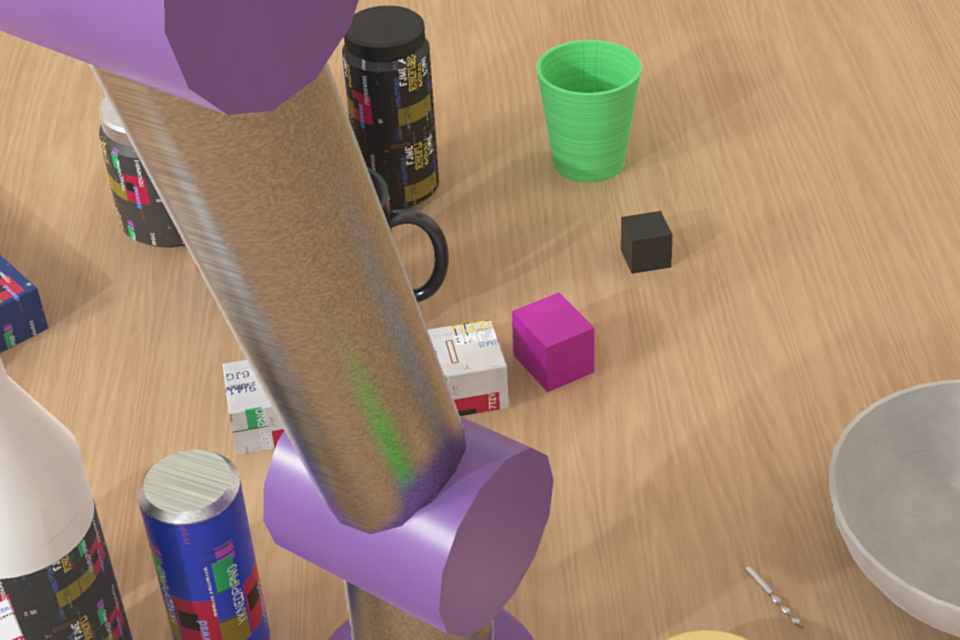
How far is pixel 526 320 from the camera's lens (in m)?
1.074

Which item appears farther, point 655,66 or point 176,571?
point 655,66

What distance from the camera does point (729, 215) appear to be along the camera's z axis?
121.9cm

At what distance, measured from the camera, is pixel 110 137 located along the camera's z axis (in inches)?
45.95

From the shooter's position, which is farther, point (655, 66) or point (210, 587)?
point (655, 66)

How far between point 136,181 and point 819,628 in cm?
57.7

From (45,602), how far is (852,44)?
890 mm

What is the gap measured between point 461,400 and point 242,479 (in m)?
0.148

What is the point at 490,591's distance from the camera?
764 mm

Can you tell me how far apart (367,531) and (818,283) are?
1.726ft

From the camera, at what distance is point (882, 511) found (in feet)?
3.159

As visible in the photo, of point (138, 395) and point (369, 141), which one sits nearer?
point (138, 395)

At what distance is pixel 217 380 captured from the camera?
1101 mm

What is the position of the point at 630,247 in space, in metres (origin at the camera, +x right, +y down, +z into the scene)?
(0.107, -0.052, 1.159)

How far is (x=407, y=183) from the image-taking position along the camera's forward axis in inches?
48.11

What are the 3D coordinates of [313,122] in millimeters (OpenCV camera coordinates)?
(-56, -66, 545)

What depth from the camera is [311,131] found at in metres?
0.546
